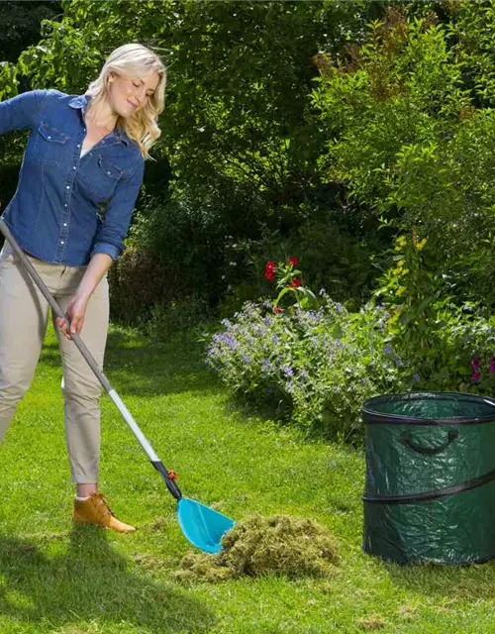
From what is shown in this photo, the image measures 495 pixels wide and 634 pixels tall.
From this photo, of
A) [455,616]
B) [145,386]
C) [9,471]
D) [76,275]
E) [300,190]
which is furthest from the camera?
[300,190]

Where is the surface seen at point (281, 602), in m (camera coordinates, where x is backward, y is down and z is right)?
(-3.89, 0.98, 0.12)

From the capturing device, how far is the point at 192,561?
4246 mm

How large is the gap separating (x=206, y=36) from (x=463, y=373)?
5.17 m

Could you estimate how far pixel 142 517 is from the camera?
497cm

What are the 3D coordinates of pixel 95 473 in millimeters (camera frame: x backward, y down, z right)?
(-4719, 648, -632)

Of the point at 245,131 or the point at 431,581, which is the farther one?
the point at 245,131

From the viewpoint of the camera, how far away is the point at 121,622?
3691 mm

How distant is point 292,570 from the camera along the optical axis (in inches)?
164

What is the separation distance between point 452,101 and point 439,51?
0.30m

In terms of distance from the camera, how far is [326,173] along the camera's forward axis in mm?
9867

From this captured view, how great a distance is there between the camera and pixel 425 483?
4.23 m

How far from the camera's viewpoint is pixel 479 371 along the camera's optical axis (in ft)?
19.2

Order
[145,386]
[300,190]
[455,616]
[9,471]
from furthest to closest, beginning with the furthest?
1. [300,190]
2. [145,386]
3. [9,471]
4. [455,616]

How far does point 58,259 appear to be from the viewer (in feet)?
14.4

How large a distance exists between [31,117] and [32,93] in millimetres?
102

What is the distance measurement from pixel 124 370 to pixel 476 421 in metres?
4.88

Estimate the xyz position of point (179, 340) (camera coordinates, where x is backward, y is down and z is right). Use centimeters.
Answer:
(-997, 20, -60)

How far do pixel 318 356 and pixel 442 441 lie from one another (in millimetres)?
2548

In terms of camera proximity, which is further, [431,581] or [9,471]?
[9,471]

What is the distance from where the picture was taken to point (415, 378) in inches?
235

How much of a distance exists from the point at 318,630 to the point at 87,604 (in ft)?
2.57

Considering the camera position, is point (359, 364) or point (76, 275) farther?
point (359, 364)
